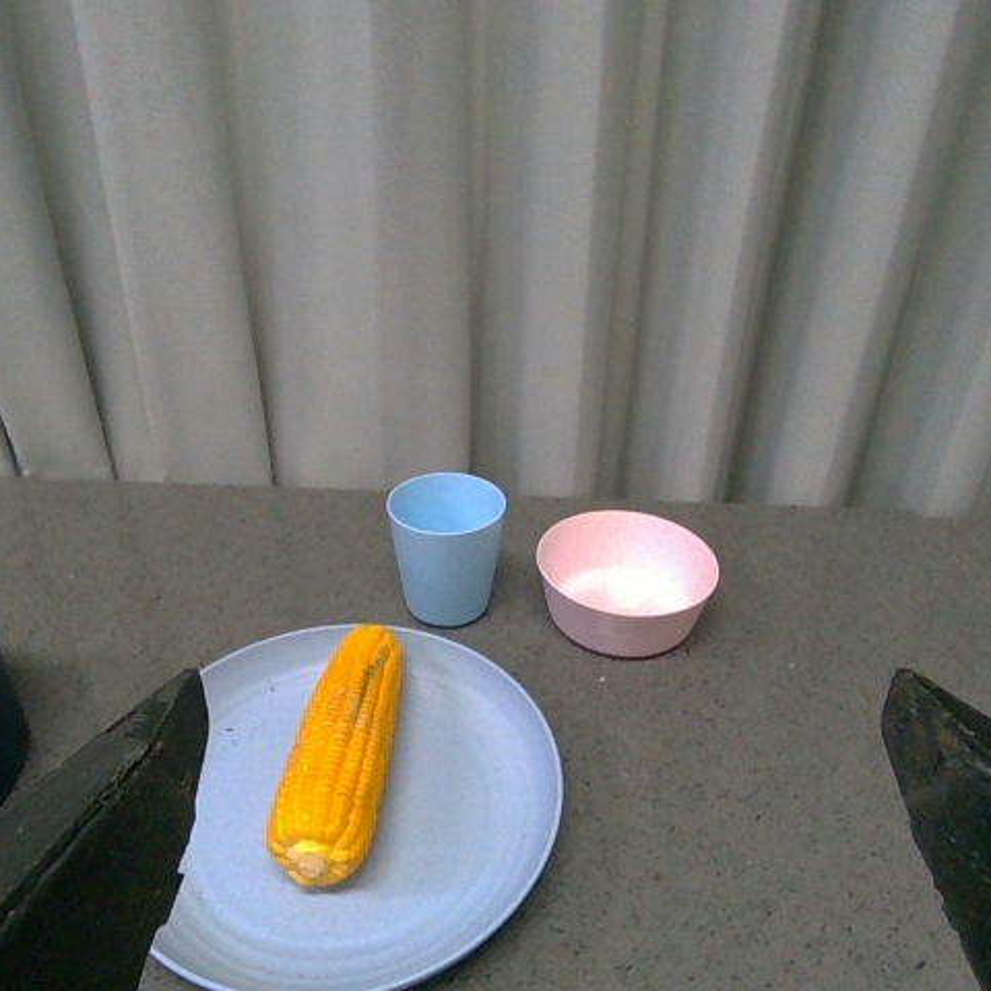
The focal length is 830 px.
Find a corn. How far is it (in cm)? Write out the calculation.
Location: (329, 793)
Endpoints: (294, 744), (386, 767)
Size in pixels = √((386 - 294)² + (767 - 744)²) = 95 px
True size ≈ 4.6 cm
Depth = focal length × true size / size in pixels = 830 × 4.6 / 95 = 40.2 cm
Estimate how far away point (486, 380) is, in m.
0.693
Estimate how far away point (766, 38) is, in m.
0.537
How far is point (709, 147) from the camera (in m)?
0.588
